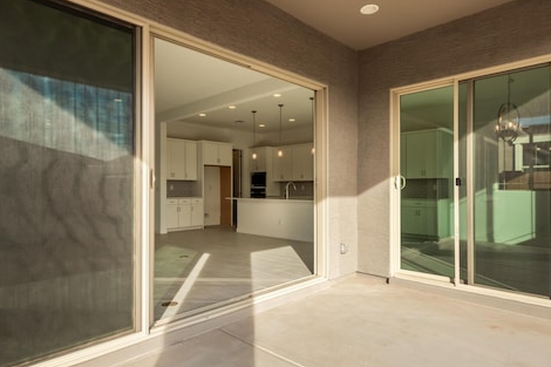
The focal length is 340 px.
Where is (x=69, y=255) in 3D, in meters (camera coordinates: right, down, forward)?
(-1.19, 0.41, 1.98)

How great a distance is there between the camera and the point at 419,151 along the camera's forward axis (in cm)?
410

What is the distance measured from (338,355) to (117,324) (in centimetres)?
144

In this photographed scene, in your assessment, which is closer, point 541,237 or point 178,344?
point 178,344

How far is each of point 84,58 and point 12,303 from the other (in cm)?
142

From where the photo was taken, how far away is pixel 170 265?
4733mm

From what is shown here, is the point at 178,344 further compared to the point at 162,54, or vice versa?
the point at 162,54

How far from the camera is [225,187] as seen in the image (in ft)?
33.8

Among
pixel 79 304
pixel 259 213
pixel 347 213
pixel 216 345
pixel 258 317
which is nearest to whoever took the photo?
pixel 79 304

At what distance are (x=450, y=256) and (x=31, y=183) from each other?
4.43 meters

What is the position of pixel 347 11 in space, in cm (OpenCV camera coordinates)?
(70, -166, 328)

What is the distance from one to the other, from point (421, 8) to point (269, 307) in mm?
3140

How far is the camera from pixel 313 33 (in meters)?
3.66

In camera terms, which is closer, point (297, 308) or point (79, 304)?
point (79, 304)

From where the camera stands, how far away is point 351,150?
163 inches

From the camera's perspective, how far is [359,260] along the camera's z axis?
13.7 ft

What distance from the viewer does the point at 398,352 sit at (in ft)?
7.46

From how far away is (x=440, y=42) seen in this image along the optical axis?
354 centimetres

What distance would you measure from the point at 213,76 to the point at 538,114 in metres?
4.33

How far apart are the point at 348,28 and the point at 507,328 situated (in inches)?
124

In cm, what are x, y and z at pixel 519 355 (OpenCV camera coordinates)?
(160, 113, 222)

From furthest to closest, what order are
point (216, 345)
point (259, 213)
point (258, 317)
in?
point (259, 213) > point (258, 317) > point (216, 345)

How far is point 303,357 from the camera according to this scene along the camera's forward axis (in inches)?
87.4
